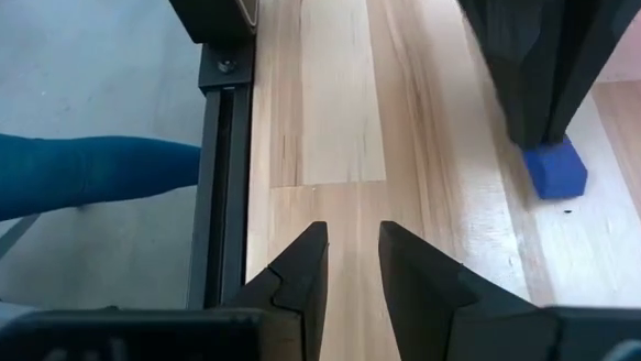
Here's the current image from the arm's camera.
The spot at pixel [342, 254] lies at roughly 5.2 inches from the camera.
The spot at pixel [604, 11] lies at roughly 3.7 inches from the camera.
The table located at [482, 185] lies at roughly 5.3 inches from the camera.
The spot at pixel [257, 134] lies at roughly 6.1 inches from the camera.
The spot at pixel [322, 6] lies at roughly 7.0 inches from the camera.
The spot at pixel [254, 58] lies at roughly 6.7 inches from the camera.
